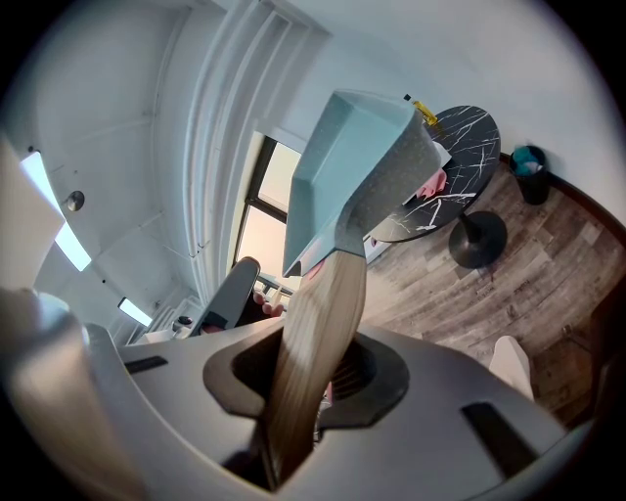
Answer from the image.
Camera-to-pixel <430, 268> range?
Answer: 38.7 inches
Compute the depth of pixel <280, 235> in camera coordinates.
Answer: 88.9 inches
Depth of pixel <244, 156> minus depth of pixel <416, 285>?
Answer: 8.4 inches
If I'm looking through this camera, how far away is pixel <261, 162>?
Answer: 60.1 inches
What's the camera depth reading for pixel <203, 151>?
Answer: 37.5 inches
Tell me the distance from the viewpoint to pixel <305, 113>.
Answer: 38.6 inches
